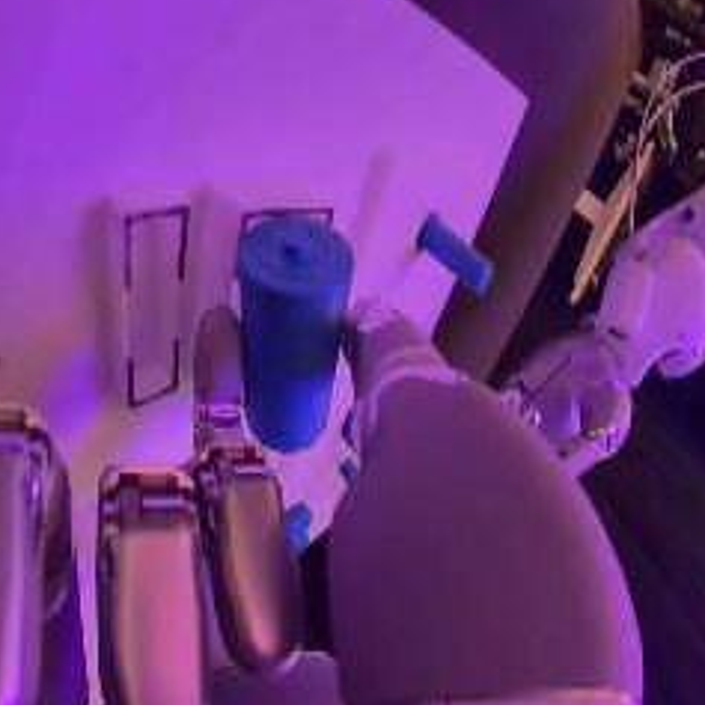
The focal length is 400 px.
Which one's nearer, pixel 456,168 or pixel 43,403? pixel 43,403
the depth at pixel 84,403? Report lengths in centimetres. 11.5 centimetres
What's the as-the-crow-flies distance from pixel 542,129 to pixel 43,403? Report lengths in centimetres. 38.9 centimetres
